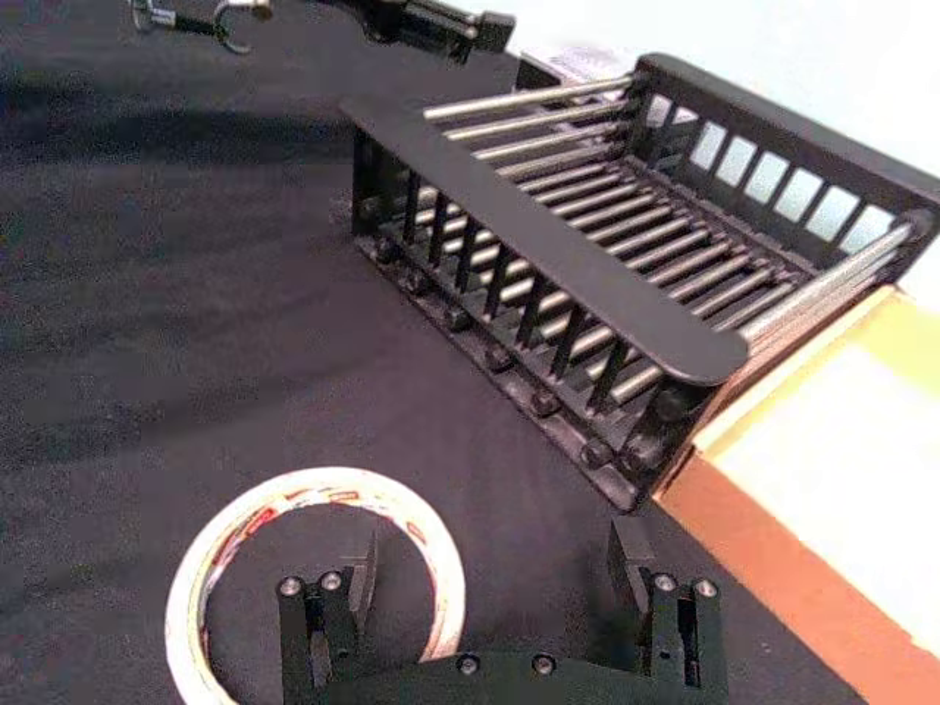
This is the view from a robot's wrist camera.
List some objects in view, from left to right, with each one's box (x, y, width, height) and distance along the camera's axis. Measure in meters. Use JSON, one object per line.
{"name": "white tape roll", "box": [164, 467, 302, 238], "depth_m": 0.189}
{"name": "black metal dish rack", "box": [344, 54, 596, 456], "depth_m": 0.359}
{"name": "cardboard box", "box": [657, 286, 283, 419], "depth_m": 0.257}

